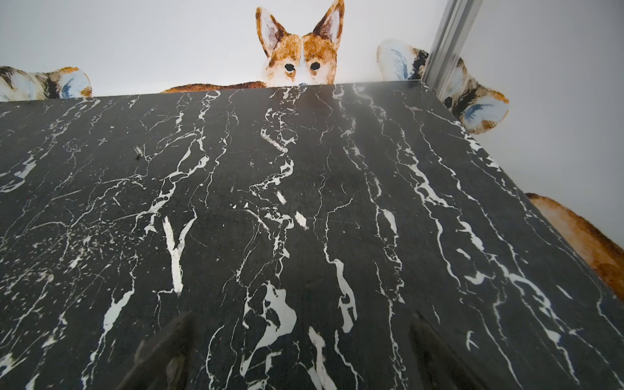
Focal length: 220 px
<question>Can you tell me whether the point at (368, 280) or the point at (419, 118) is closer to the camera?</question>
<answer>The point at (368, 280)</answer>
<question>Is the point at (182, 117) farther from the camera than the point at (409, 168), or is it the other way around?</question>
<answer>The point at (182, 117)</answer>
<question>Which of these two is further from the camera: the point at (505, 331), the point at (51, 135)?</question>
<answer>The point at (51, 135)</answer>
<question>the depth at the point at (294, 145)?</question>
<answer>285 millimeters</answer>
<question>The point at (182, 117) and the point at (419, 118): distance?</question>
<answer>353 millimeters</answer>
